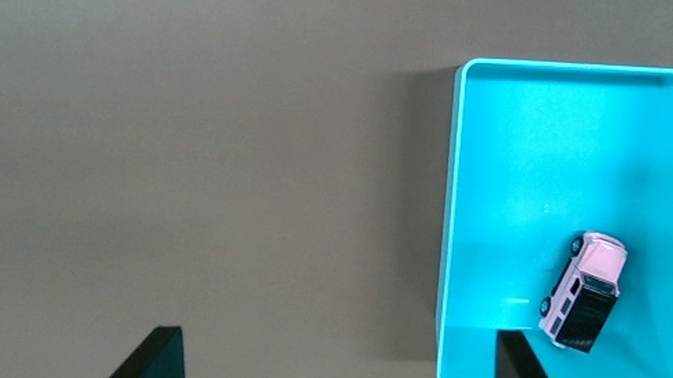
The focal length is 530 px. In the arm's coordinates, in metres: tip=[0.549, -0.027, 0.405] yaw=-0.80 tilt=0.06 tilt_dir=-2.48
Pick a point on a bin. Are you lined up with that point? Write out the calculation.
Bin: at (583, 147)
Going straight down, the gripper lands at: (368, 142)
Offset right in the image ≈ 0.219 m
Offset up in the image ≈ -0.008 m
Image right, in the arm's axes = (cos(yaw), sin(yaw)) = (cos(-0.80), sin(-0.80)) = (0.697, -0.717)
Image up, in the arm's axes = (-sin(yaw), cos(yaw)) = (0.717, 0.697)
Move = offset right × image right + offset up × image up = 0.219 × (0.697, -0.717) + (-0.008) × (0.717, 0.697) = (0.147, -0.163) m
Target = tip + move = (0.549, -0.027) + (0.147, -0.163) = (0.696, -0.190) m
Length of the move = √(0.147² + (-0.163)²) = 0.219 m
Lined up (within 0.02 m)? 0.219 ≥ 0.02, so no
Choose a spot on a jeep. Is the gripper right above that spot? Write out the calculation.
Jeep: at (583, 291)
Going straight down, the gripper lands at: (368, 142)
Offset right in the image ≈ 0.208 m
Offset up in the image ≈ -0.143 m
Image right, in the arm's axes = (cos(yaw), sin(yaw)) = (cos(-0.80), sin(-0.80)) = (0.697, -0.717)
Image up, in the arm's axes = (-sin(yaw), cos(yaw)) = (0.717, 0.697)
Move = offset right × image right + offset up × image up = 0.208 × (0.697, -0.717) + (-0.143) × (0.717, 0.697) = (0.042, -0.249) m
Target = tip + move = (0.549, -0.027) + (0.042, -0.249) = (0.591, -0.276) m
Length of the move = √(0.042² + (-0.249)²) = 0.253 m
Lined up (within 0.02 m)? 0.253 ≥ 0.02, so no
